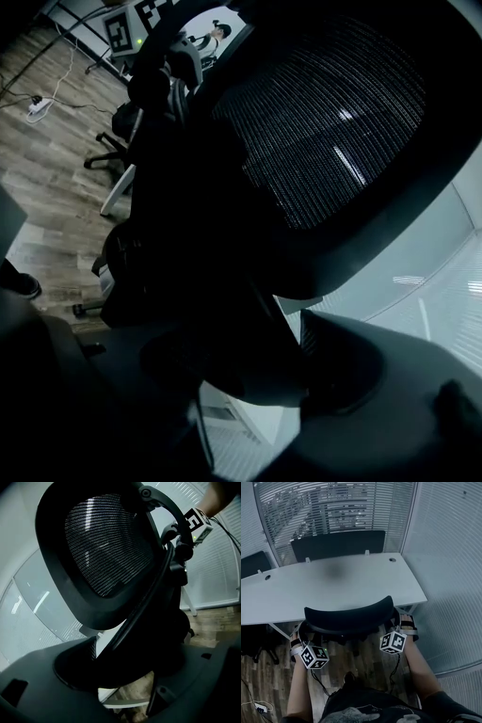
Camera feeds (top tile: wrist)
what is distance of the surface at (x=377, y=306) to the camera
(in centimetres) Roughly 55.1 centimetres.
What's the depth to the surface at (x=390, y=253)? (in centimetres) Its depth is about 56.9 centimetres.
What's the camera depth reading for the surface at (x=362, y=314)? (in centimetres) Looks like 57.7 centimetres.
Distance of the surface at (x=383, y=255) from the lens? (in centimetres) 58.8 centimetres from the camera.
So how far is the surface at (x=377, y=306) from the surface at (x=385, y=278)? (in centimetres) Just about 17.3 centimetres.
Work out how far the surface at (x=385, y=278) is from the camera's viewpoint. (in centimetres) Around 56.1 centimetres.
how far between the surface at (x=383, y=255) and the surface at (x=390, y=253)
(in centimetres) Just about 4.8 centimetres.
